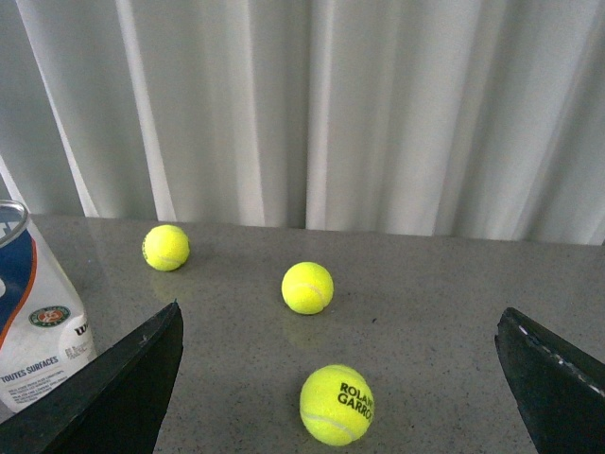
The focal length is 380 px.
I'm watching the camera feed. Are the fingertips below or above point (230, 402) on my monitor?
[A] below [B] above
[B] above
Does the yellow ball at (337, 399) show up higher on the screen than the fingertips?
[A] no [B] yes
[A] no
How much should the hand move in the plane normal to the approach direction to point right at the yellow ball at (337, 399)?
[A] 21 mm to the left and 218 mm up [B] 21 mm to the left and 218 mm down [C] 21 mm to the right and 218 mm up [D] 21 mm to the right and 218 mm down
[D] 21 mm to the right and 218 mm down
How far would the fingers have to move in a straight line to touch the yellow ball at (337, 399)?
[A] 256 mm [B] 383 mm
[A] 256 mm
